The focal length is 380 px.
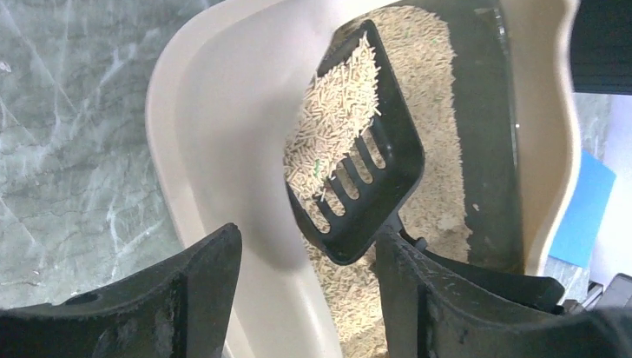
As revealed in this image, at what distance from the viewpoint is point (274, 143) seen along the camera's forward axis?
0.137 m

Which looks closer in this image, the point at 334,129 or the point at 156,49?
the point at 156,49

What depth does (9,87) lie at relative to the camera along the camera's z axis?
17.3 cm

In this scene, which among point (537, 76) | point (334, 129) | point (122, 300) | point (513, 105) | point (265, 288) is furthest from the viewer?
point (513, 105)

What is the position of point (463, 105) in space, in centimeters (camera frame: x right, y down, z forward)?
(13.0, -6.5, 32.9)

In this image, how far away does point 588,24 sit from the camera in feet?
0.950

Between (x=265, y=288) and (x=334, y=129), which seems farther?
(x=334, y=129)

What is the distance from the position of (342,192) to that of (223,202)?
10.3 centimetres

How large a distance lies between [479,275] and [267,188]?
17.8 cm

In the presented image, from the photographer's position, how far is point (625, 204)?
641mm

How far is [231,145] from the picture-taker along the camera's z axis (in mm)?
142

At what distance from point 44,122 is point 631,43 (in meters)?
0.393

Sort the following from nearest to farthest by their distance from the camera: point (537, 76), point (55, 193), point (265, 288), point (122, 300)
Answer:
point (122, 300) → point (265, 288) → point (55, 193) → point (537, 76)

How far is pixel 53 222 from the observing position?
19.1 cm

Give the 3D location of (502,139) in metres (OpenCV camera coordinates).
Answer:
(0.160, -0.034, 0.319)

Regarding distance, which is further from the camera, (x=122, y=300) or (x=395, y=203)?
(x=395, y=203)

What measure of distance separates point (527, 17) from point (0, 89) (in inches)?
11.96

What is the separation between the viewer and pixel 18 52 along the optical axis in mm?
173

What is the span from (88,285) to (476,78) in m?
0.314

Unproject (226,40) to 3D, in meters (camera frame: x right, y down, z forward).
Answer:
(-0.039, -0.060, 0.164)

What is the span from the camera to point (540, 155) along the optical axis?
292 mm

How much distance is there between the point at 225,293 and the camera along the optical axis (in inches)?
4.90

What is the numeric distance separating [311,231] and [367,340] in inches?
5.94
